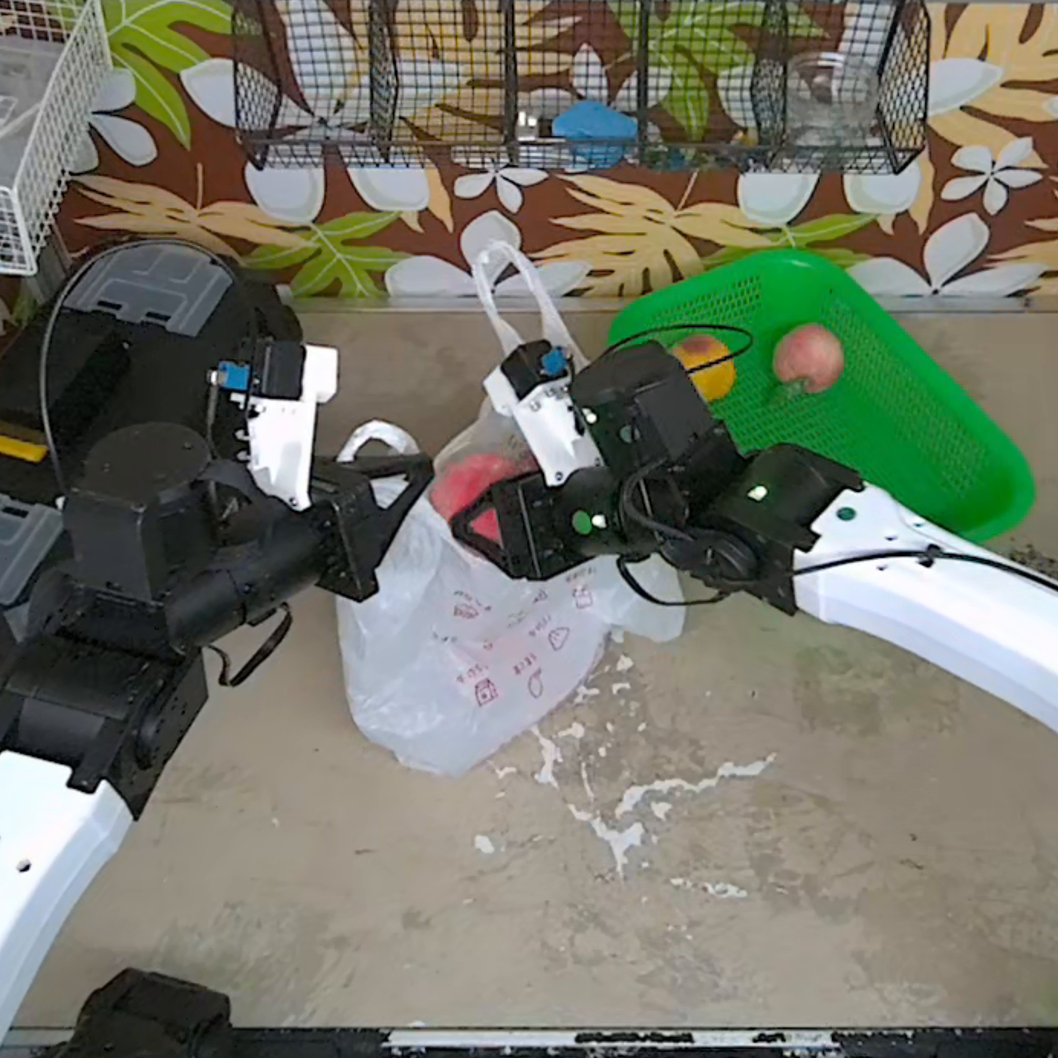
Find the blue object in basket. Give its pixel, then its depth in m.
(595, 133), 0.962 m
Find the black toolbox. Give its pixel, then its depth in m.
(149, 329), 0.969 m
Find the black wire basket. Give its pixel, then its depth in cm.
(447, 45), 98.7 cm
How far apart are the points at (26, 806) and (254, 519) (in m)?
0.18
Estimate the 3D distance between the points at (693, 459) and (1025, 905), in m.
0.49
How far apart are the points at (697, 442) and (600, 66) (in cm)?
52.1
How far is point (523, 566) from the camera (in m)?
0.70
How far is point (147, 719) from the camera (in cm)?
51.1
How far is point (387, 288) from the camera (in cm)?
126.9
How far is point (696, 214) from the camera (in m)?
1.18
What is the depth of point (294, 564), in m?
0.61
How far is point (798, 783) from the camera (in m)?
0.90
